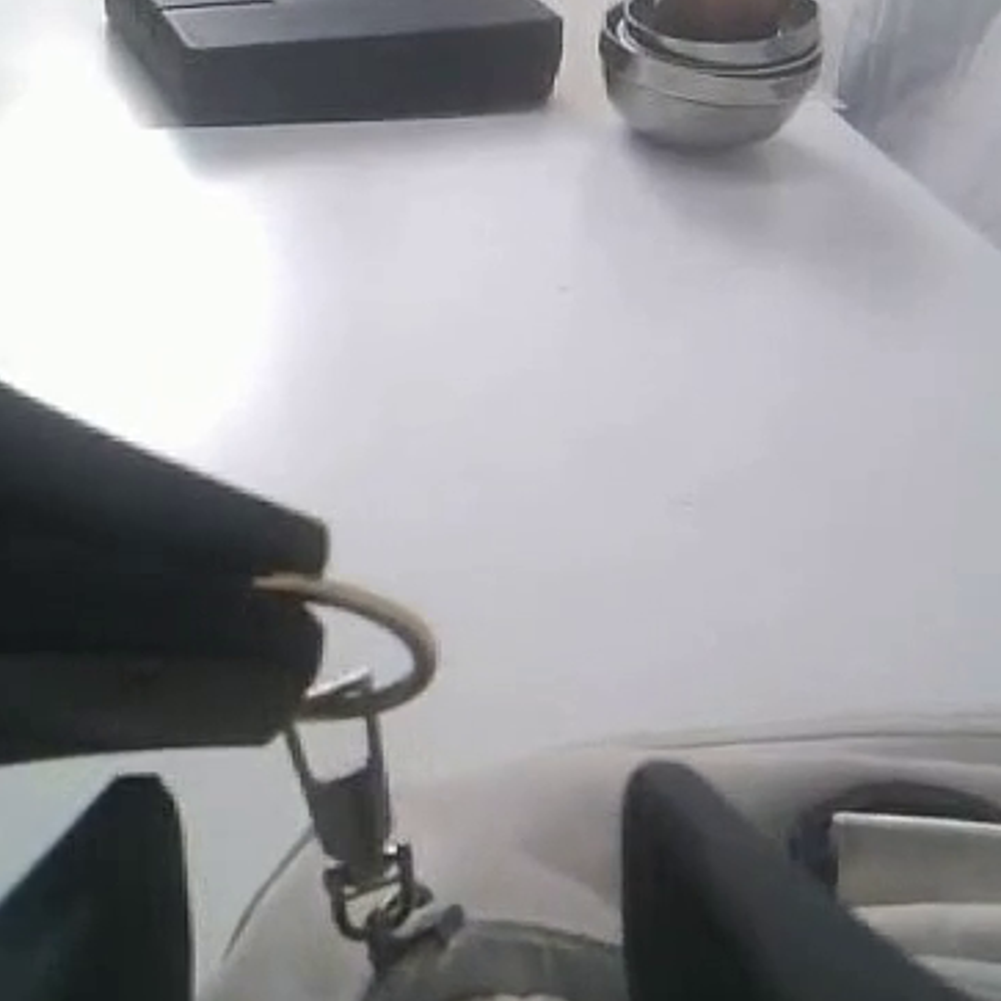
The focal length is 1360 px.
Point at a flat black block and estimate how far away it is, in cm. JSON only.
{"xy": [332, 17], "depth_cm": 87.8}
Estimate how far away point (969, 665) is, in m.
0.536
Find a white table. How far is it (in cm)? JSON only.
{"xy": [660, 381], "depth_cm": 67.5}
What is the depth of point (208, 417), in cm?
62.3
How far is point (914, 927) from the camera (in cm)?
20.1
